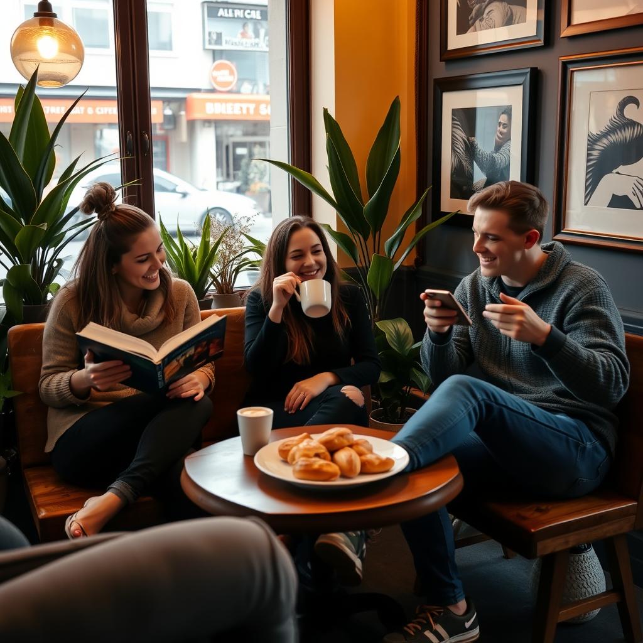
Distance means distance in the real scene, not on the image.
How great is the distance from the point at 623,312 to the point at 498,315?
0.80m

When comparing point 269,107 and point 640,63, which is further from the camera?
point 269,107

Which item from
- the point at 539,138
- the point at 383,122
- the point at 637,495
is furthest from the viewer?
the point at 383,122

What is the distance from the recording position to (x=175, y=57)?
3256mm

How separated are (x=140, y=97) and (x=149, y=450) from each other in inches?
66.4

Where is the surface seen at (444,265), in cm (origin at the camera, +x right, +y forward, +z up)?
(54, 340, 25)

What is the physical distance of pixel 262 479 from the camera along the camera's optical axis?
1.72 metres

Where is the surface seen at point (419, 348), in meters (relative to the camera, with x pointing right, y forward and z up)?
(0.38, 2.97, -0.11)

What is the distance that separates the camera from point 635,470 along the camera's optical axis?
2.03 meters

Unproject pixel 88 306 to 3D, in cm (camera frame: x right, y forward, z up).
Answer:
(-72, 237, 5)

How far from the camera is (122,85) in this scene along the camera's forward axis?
3150 millimetres

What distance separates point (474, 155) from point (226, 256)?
110cm

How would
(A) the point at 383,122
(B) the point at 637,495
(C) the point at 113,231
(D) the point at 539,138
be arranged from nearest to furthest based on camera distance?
(B) the point at 637,495, (C) the point at 113,231, (D) the point at 539,138, (A) the point at 383,122

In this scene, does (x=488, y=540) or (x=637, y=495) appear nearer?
(x=637, y=495)

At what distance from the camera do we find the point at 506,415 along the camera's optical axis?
75.1 inches

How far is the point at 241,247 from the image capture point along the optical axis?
3.19 metres

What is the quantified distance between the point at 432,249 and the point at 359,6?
3.61 feet

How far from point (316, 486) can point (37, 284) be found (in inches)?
58.9

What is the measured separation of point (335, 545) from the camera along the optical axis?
1.71 meters

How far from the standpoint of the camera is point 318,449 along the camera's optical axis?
65.5 inches

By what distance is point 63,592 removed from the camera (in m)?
0.68

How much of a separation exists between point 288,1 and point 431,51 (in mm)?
675
